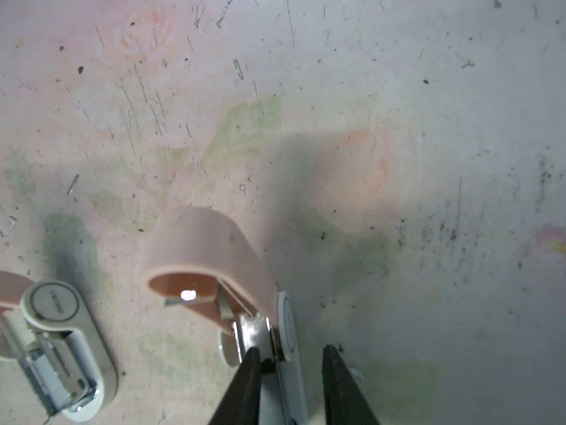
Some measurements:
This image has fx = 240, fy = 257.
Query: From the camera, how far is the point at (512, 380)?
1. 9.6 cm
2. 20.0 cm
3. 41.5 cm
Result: 1
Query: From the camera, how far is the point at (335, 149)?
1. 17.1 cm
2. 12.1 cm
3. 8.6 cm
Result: 2
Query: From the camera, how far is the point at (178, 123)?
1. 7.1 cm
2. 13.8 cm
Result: 2
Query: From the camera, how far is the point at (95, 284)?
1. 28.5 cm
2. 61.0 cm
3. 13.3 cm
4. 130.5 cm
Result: 3
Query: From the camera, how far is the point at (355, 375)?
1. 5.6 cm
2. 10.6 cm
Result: 2
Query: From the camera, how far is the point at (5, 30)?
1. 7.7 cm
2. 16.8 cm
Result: 2
